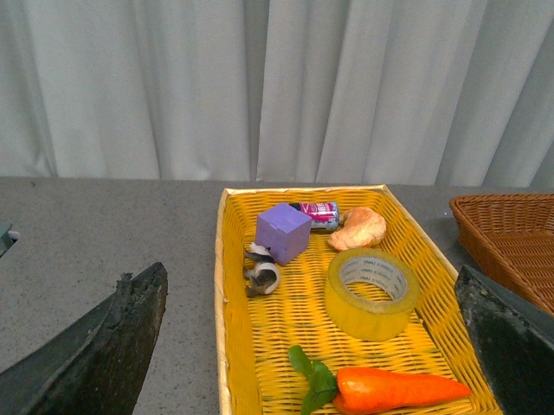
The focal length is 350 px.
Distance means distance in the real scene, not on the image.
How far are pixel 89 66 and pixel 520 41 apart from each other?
2.476 feet

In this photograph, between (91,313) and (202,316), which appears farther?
(202,316)

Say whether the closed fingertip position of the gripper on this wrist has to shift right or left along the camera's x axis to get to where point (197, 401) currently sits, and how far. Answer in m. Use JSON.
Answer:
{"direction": "left", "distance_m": 0.088}

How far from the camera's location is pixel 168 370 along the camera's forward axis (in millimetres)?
364

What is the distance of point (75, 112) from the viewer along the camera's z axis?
623mm

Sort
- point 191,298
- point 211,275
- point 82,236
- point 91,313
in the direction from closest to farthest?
point 91,313
point 191,298
point 211,275
point 82,236

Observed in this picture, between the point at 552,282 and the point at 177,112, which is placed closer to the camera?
the point at 552,282

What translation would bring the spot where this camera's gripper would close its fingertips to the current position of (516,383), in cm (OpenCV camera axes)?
(4.4, 2.0, -2.4)

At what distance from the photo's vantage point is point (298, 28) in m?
0.553

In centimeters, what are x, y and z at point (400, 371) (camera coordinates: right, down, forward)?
(13.5, 17.3, 37.3)

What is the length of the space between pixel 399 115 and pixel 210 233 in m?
0.426

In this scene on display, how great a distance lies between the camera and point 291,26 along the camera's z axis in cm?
54.9

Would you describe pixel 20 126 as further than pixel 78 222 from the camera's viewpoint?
Yes

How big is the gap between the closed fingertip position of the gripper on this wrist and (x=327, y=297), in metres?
0.336

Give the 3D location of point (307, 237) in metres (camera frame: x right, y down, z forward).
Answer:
(0.047, 0.037, 0.522)

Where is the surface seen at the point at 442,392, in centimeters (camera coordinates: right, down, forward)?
(16.3, 17.6, 33.5)

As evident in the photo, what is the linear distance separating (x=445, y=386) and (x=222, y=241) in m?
0.293

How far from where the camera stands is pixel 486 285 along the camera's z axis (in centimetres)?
8.7

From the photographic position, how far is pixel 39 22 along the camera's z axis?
0.542 meters

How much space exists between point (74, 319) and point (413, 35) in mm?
670

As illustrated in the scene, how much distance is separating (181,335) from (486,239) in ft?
1.411

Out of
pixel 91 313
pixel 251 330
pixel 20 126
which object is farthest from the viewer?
pixel 20 126

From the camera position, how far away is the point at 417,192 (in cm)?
73.1

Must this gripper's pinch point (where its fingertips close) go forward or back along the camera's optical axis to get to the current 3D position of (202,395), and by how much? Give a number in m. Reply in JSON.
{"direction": "forward", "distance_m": 0.242}

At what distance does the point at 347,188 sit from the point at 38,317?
1.579 ft

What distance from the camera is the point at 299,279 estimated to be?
0.483m

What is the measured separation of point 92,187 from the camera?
0.679m
